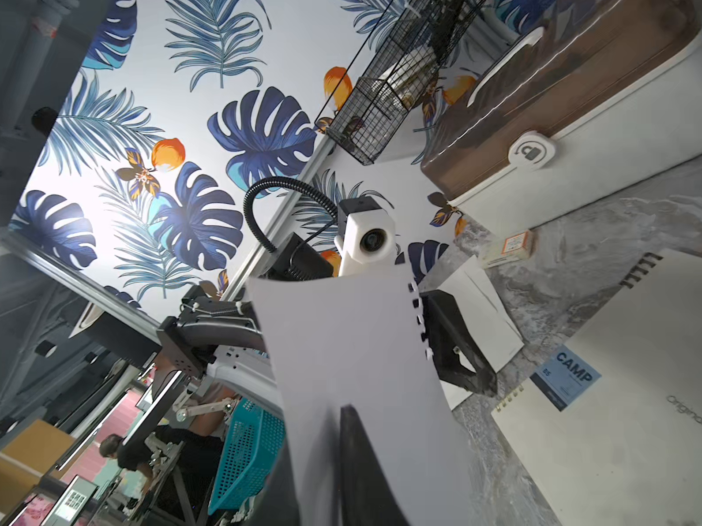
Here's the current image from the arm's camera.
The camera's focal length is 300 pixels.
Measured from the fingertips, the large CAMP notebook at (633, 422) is 14.1 in away.
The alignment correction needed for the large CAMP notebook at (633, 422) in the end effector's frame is 11.4 in to the right and 6.7 in down.
